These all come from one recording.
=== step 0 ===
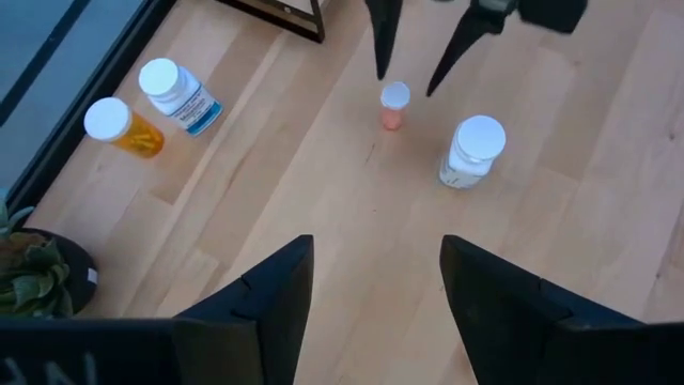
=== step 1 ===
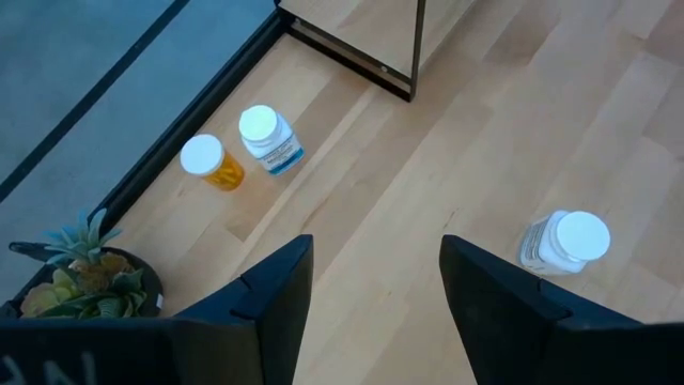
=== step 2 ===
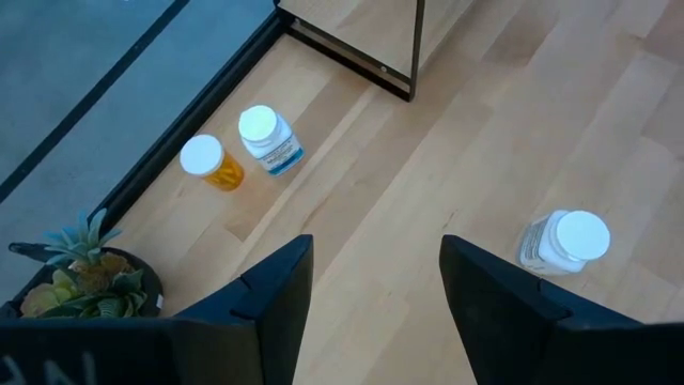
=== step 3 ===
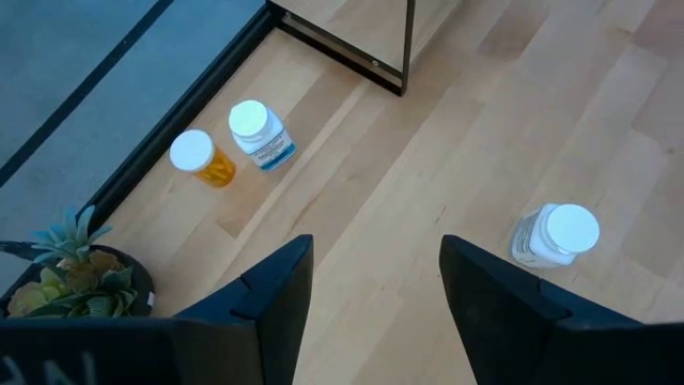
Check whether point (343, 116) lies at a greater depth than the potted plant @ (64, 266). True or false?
True.
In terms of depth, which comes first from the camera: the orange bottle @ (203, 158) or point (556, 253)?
point (556, 253)
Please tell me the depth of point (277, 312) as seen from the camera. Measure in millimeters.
72
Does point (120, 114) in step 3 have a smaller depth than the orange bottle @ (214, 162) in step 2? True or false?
False.
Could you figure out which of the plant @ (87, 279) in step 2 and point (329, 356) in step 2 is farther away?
point (329, 356) in step 2
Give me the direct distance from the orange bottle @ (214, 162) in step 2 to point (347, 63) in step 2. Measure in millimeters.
209
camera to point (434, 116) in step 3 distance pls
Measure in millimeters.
401
